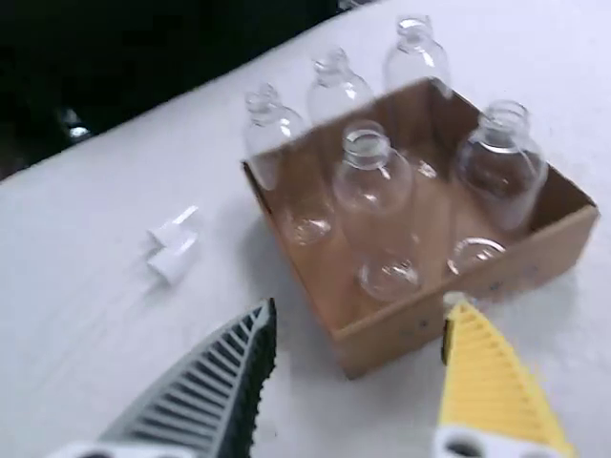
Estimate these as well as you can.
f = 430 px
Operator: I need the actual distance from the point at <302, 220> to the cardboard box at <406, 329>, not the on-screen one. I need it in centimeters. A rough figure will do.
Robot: Somewhere around 14 centimeters.
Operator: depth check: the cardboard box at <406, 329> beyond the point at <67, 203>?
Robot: no
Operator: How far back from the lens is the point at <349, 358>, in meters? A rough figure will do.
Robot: 0.26 meters.
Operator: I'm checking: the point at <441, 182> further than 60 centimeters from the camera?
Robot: no
